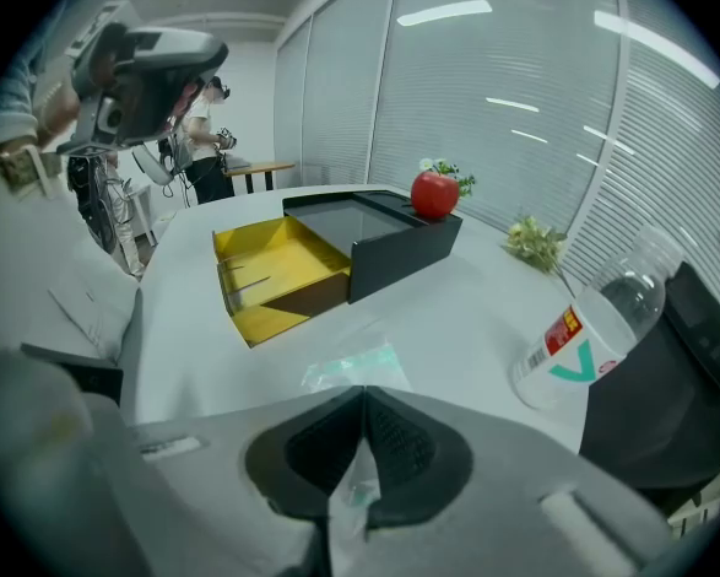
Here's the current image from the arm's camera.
Question: Compared with the spot at pixel [439, 284], is the spot at pixel [238, 350] closer to the camera? Write 1 for yes and 0 for no.
Answer: 1

Question: How far away does the spot at pixel [313, 170] sit from the point where this was shot in centimeters?
Answer: 161.6

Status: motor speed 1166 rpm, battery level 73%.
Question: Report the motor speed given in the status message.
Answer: The motor speed is 1166 rpm.

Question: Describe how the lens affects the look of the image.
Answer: The wide-angle lens bends straight lines and leaves the corners dark.

Question: i need the depth for the spot at [377, 243]
Measure in centimeters.
Answer: 19.3

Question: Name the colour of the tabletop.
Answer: White

Question: Along the viewing direction, how far away is the yellow drawer at [275, 273] in centimeters?
Answer: 25.2

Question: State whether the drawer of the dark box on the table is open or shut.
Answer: Open

